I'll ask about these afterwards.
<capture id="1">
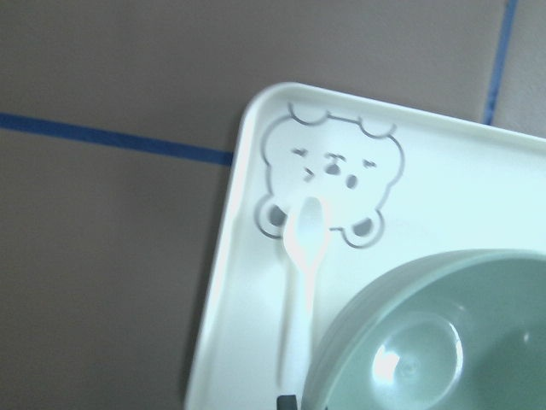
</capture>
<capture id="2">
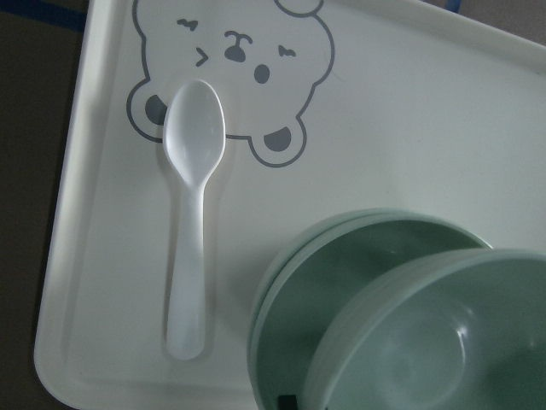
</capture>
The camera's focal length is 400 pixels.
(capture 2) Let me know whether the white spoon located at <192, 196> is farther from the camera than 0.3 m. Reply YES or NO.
NO
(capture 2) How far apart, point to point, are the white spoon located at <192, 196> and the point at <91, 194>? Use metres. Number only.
0.054
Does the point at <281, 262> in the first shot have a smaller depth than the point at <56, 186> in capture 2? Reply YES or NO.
NO
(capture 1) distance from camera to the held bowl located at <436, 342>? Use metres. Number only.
0.196
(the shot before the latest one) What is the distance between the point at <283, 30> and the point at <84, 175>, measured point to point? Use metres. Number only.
0.166
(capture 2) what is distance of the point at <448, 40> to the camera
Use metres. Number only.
0.248
